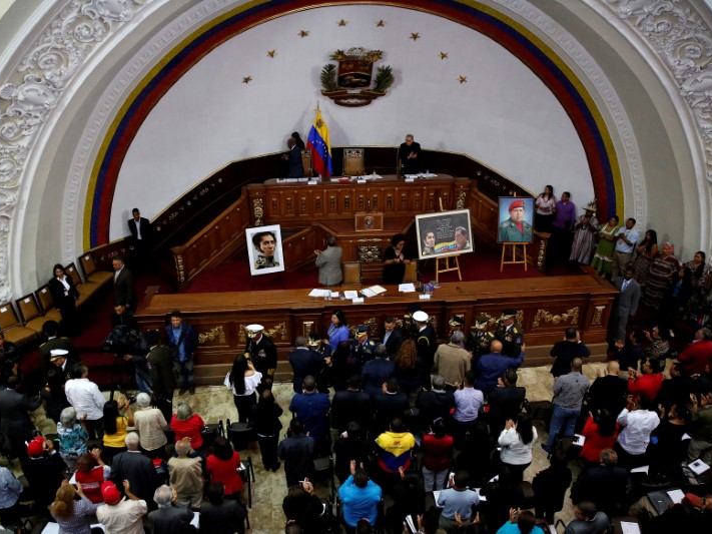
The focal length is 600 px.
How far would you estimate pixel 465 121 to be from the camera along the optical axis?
43.0 feet

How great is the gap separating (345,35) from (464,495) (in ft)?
31.0

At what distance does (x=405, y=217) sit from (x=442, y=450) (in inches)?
281

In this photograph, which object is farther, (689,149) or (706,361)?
(689,149)

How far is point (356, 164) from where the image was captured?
1315 centimetres

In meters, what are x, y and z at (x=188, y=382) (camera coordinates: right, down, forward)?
(-2.43, 1.67, 8.70)

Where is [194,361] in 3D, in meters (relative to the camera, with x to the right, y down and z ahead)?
(-2.41, 1.40, 8.93)

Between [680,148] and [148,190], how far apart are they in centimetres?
984

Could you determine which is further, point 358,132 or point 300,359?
point 358,132

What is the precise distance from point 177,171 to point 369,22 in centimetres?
486

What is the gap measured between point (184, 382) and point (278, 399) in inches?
54.6

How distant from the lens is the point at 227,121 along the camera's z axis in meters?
12.4

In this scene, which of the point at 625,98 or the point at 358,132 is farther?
the point at 358,132

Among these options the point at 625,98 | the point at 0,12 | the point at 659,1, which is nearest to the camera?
the point at 0,12

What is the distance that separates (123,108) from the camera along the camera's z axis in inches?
423

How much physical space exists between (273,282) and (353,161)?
3518mm

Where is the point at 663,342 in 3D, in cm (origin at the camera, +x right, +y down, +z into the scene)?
(423, 103, 827)

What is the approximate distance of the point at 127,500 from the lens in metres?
5.31

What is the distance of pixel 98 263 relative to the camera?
11.4m

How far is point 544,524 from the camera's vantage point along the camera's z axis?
5.26 meters

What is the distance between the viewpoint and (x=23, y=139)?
27.4ft

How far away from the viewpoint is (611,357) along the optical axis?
31.5ft

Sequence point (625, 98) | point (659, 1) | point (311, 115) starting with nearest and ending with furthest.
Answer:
point (659, 1), point (625, 98), point (311, 115)
